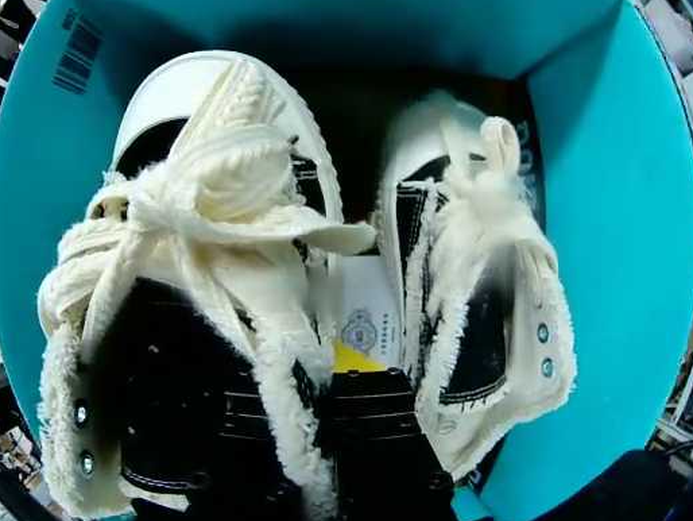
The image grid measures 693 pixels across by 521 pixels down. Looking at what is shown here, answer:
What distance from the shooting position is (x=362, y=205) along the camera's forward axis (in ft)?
0.617

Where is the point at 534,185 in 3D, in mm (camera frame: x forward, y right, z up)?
(177, 144, 53)

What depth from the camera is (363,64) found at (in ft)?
0.554

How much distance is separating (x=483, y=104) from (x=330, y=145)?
12.7 centimetres

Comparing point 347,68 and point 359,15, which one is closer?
point 359,15

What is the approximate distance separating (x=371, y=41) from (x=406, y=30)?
25 mm

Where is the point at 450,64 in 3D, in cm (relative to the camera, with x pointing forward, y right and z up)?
(16.3, 8.1, 14.2)

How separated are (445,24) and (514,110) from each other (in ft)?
0.326

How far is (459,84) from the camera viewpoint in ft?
0.584

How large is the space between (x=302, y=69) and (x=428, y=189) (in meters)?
0.131

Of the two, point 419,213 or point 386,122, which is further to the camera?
point 386,122

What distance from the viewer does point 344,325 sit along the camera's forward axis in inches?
7.75

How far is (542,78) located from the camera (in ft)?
0.488

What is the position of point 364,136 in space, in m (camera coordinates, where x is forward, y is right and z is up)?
(0.182, 0.013, 0.084)

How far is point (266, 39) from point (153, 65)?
78 mm

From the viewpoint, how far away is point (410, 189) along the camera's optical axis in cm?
13.6

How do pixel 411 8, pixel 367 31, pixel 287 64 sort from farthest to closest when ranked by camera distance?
pixel 287 64
pixel 367 31
pixel 411 8

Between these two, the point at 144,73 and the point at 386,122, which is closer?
the point at 144,73

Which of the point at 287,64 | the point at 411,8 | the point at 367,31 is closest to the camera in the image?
the point at 411,8

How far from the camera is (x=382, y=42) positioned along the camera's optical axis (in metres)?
0.143

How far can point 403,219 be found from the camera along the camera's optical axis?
0.138 metres

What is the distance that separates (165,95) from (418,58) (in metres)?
0.166

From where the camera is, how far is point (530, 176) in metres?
0.178
